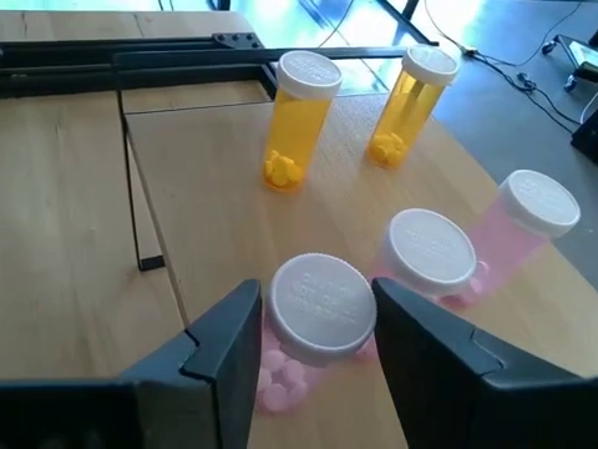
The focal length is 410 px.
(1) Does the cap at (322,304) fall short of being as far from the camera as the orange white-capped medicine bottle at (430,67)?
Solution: Yes.
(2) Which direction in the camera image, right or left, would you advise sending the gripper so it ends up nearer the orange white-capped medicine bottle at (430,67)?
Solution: Right.
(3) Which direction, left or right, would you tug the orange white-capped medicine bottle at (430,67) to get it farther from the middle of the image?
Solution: Right.
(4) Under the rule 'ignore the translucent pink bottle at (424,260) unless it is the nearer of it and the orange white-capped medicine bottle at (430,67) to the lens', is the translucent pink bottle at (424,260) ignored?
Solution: No.
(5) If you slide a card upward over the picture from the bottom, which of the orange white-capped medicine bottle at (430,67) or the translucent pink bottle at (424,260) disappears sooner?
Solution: The translucent pink bottle.
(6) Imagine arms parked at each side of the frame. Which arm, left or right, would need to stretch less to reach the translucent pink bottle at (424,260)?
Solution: Right.
